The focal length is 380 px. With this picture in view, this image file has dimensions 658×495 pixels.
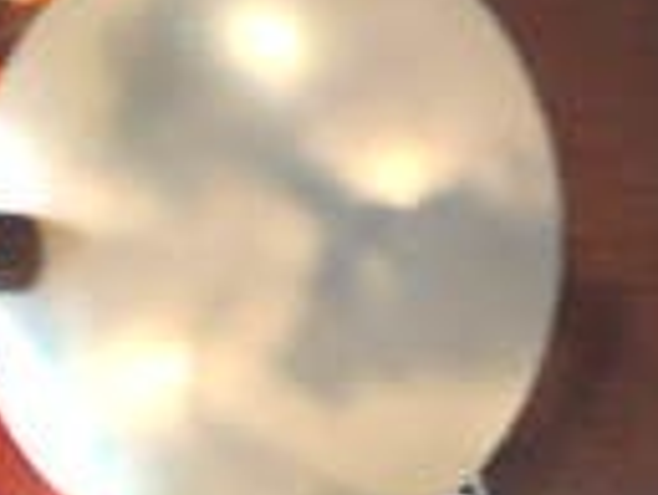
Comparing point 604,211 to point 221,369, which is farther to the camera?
point 604,211

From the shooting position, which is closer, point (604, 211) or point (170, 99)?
point (170, 99)

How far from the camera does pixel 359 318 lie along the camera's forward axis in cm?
34.8

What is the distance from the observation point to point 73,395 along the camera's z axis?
0.449 metres

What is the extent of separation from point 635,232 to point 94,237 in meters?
1.235

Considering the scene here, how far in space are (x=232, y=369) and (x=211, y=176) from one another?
0.646 feet

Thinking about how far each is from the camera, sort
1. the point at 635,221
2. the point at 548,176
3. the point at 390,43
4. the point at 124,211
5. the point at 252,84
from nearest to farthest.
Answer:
the point at 548,176 → the point at 390,43 → the point at 252,84 → the point at 124,211 → the point at 635,221

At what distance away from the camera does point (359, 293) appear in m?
0.347

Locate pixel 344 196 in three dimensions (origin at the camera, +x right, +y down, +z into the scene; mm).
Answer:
(14, -45, 348)

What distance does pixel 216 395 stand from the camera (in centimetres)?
38.9

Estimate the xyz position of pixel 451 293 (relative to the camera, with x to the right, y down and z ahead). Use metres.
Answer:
(0.101, 0.041, 0.325)

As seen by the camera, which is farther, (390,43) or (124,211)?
(124,211)

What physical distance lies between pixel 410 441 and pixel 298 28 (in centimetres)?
41.4

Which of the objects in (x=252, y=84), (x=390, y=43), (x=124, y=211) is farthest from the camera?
(x=124, y=211)

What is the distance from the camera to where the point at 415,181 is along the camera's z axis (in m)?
0.330

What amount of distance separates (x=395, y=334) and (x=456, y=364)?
2.25 inches

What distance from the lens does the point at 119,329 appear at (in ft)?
1.389

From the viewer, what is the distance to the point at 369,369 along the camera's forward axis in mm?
346

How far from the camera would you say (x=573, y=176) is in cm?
97.1

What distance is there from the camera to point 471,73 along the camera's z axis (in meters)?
0.310

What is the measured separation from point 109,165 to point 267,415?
33.7 cm

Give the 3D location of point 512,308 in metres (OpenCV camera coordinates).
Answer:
(0.148, 0.057, 0.310)

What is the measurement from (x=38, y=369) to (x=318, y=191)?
0.478m
